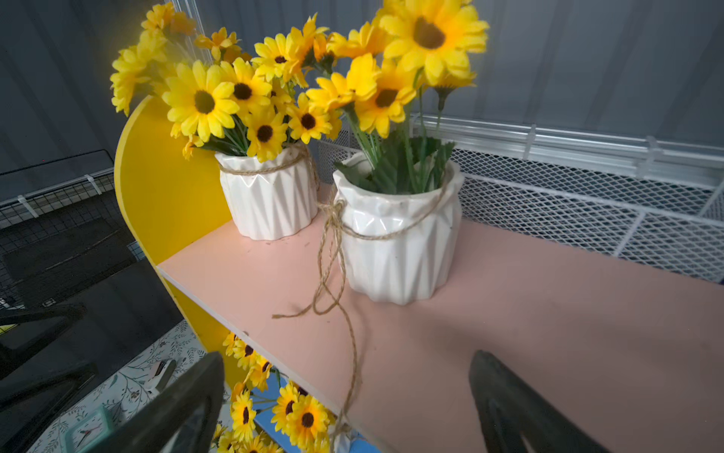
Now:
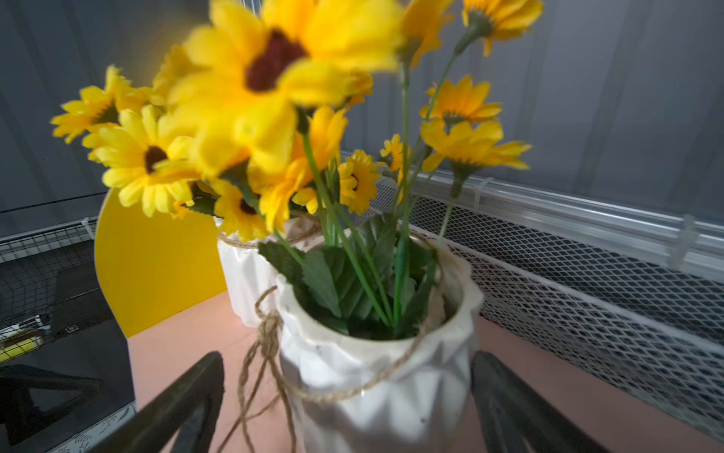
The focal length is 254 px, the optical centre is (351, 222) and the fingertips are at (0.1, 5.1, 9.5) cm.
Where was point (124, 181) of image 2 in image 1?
[183, 117]
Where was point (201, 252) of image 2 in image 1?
[202, 191]
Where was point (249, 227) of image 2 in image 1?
[264, 151]
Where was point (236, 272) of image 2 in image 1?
[246, 196]
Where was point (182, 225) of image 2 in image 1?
[186, 166]
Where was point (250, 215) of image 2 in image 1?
[264, 143]
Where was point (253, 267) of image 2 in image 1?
[259, 191]
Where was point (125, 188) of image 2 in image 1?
[184, 121]
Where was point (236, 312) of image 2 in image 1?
[244, 233]
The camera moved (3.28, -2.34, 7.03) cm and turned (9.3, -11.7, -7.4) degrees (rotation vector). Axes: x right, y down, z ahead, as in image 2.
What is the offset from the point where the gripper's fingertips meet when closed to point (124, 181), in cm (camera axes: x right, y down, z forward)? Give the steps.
Match in image 1: (183, 117)
Lens distortion: small
Corrected for the turn = (183, 117) rotated by (-9.3, 11.7, 7.4) degrees = (266, 156)
Parallax in x = 266 − 124 = 142 px
Pixels from centre = 266 − 351 = -85 px
Depth = (focal length × move right − pixels from centre × move ahead) / parallax = (254 × 3.28 − (-85) × 7.03) / 142 = (833.12 − (-597.55)) / 142 = 1430.67 / 142 = 10.1 cm
Right of the camera = (x − centre x) × depth / focal length = (124 − 351) × 10.1 / 254 = -9.0 cm
Down from the camera = (y − centre y) × depth / focal length = (181 − 222) × 10.1 / 254 = -1.6 cm
From the fingertips = (right, down, depth) − fingertips = (-9.0, -1.6, 10.1) − (0.1, 5.1, 9.5) = (-9.1, -6.7, 0.6) cm
Would the fingertips close on that exact spot? no
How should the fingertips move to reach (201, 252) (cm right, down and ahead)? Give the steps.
Match in image 1: (202, 191)
Lens distortion: small
Corrected for the turn = (202, 191) rotated by (-9.3, 11.7, 7.4) degrees = (268, 219)
Parallax in x = 268 − 201 = 67 px
Pixels from centre = 268 − 351 = -83 px
Depth = (focal length × move right − pixels from centre × move ahead) / parallax = (254 × 3.28 − (-83) × 7.03) / 67 = (833.12 − (-583.49)) / 67 = 1416.61 / 67 = 21.1 cm
Right of the camera = (x − centre x) × depth / focal length = (201 − 351) × 21.1 / 254 = -12.5 cm
Down from the camera = (y − centre y) × depth / focal length = (252 − 222) × 21.1 / 254 = 2.5 cm
From the fingertips = (right, down, depth) − fingertips = (-12.5, 2.5, 21.1) − (0.1, 5.1, 9.5) = (-12.6, -2.6, 11.6) cm
Would the fingertips close on that exact spot? no
